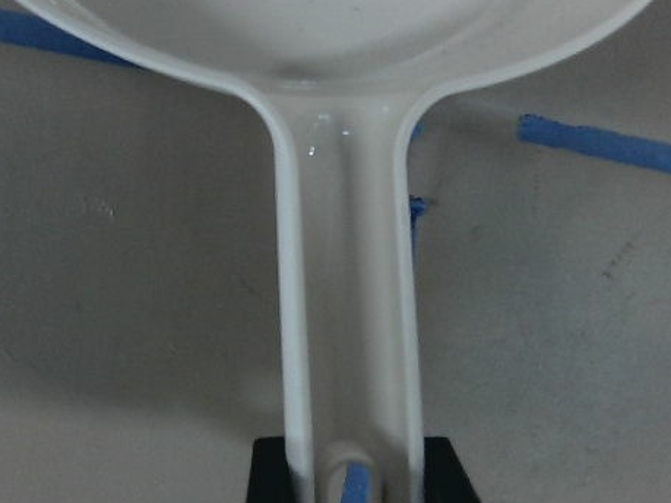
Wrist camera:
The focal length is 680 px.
- distance from camera to the point at 601,288?
a: 136 mm
b: 76 mm
c: 243 mm
d: 43 mm
- c
- Distance of the point at 572,433 from the lens?
a: 536 mm
b: 1162 mm
c: 114 mm
d: 247 mm
- d
- Less than 350 mm from the camera: is that where the point at 478,82 is?
a: No
b: Yes
- b
- What's the distance from my viewpoint to the point at 411,38?
a: 143 mm
b: 220 mm
c: 93 mm
d: 60 mm
- b
